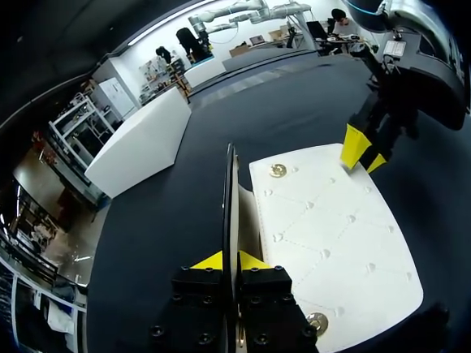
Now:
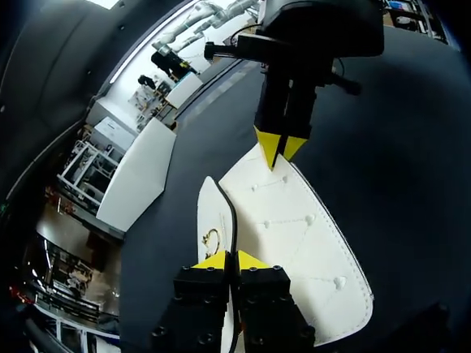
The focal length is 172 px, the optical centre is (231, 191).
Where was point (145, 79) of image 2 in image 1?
[164, 51]
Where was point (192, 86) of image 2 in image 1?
[213, 70]
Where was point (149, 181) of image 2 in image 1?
[160, 150]
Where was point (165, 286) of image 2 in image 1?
[164, 271]
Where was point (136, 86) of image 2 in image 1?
[151, 55]
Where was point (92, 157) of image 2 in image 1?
[88, 114]
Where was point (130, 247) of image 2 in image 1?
[116, 216]
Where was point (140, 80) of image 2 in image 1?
[157, 51]
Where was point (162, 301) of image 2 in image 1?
[157, 288]
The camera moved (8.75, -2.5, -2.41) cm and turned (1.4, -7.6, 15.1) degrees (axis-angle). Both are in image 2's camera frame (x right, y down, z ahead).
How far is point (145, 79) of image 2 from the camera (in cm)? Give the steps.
Match in image 1: (164, 51)
Lens distortion: too large to triangulate
Estimated depth ≈ 345.8 cm
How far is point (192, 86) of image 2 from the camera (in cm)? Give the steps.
Match in image 1: (213, 70)
Lens distortion: too large to triangulate
Estimated depth ≈ 124.9 cm
